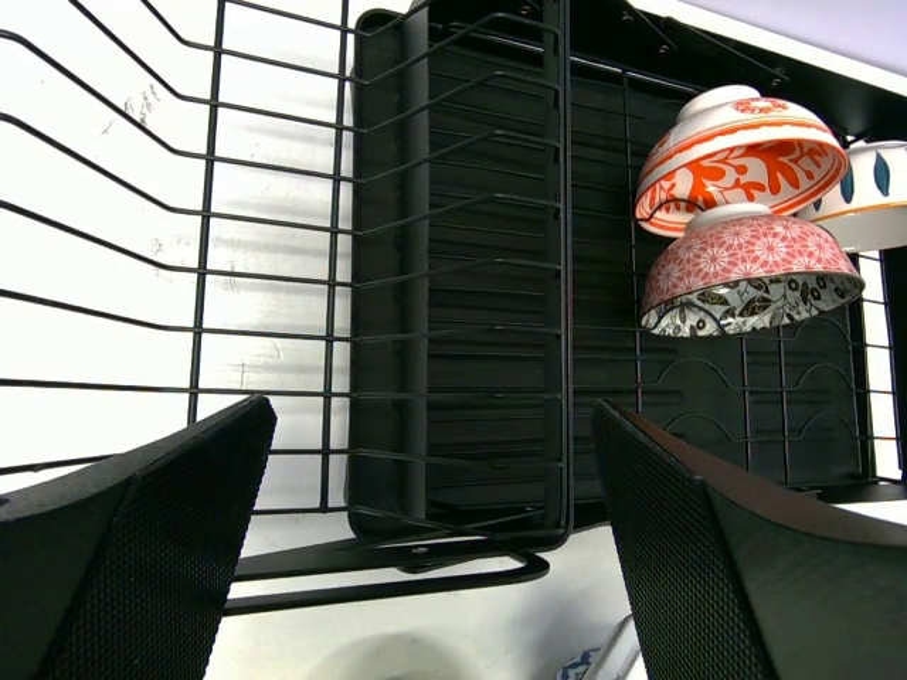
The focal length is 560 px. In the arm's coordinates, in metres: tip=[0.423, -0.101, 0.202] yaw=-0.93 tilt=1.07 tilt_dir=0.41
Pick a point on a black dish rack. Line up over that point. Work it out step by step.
Black dish rack: at (489, 397)
Spot straight below the gripper: (317, 414)
Gap right in the picture ≈ 0.098 m
Gap up in the picture ≈ 0.012 m
Picture right, in the arm's axes = (cos(yaw), sin(yaw)) = (cos(-0.93), sin(-0.93)) = (0.598, -0.802)
Picture up, in the arm's axes = (-sin(yaw), cos(yaw)) = (0.802, 0.598)
Move = gap right × picture right + gap up × picture up = 0.098 × (0.598, -0.802) + 0.012 × (0.802, 0.598) = (0.068, -0.071) m
Goal = tip + move = (0.423, -0.101) + (0.068, -0.071) = (0.491, -0.172) m
Distance to move = √(0.068² + (-0.071)²) = 0.098 m
Lined up before the move (within 0.02 m)? 0.098 ≥ 0.02, so no
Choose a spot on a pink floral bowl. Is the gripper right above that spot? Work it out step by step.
Pink floral bowl: at (747, 268)
Spot straight below the gripper: (317, 414)
Gap right in the picture ≈ 0.184 m
Gap up in the picture ≈ 0.074 m
Picture right, in the arm's axes = (cos(yaw), sin(yaw)) = (cos(-0.93), sin(-0.93)) = (0.598, -0.802)
Picture up, in the arm's axes = (-sin(yaw), cos(yaw)) = (0.802, 0.598)
Move = gap right × picture right + gap up × picture up = 0.184 × (0.598, -0.802) + 0.074 × (0.802, 0.598) = (0.169, -0.103) m
Goal = tip + move = (0.423, -0.101) + (0.169, -0.103) = (0.592, -0.204) m
Distance to move = √(0.169² + (-0.103)²) = 0.198 m
Lined up (within 0.02 m)? 0.198 ≥ 0.02, so no
